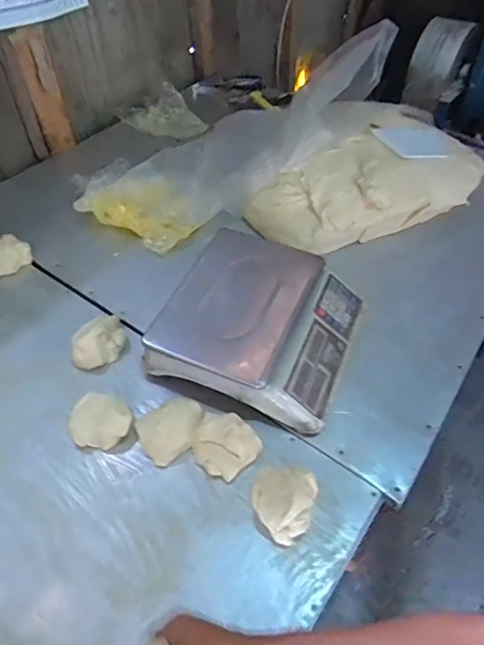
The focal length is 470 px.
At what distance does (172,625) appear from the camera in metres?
0.47

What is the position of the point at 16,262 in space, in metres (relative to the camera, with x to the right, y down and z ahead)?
(-0.497, -0.132, 1.042)

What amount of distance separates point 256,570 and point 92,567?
23.3cm

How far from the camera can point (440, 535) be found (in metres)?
1.49

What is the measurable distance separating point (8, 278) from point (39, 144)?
61.1 centimetres

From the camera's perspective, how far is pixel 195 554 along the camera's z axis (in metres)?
0.68

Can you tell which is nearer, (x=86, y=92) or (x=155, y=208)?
(x=155, y=208)

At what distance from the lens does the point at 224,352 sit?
78.0 cm

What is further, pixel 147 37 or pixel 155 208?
pixel 147 37

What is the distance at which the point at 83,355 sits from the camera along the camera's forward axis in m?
0.86

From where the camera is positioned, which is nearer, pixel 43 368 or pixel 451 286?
pixel 43 368

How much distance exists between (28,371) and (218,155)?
0.66m

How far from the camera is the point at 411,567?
1421mm

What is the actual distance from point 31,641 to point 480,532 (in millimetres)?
1392

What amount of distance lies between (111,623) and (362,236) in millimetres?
883

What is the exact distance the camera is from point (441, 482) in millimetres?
1593

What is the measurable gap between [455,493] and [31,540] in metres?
1.37

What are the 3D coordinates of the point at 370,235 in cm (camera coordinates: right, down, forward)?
(29.8, -20.1, 109.8)

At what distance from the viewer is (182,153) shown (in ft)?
3.77

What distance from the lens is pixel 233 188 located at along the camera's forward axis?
112.0cm

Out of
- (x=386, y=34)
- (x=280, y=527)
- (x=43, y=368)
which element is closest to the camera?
(x=280, y=527)

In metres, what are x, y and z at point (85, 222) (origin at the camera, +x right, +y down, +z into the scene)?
(-0.389, -0.250, 1.180)

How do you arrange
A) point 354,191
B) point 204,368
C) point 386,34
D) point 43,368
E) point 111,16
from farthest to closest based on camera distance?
point 111,16 → point 386,34 → point 354,191 → point 43,368 → point 204,368
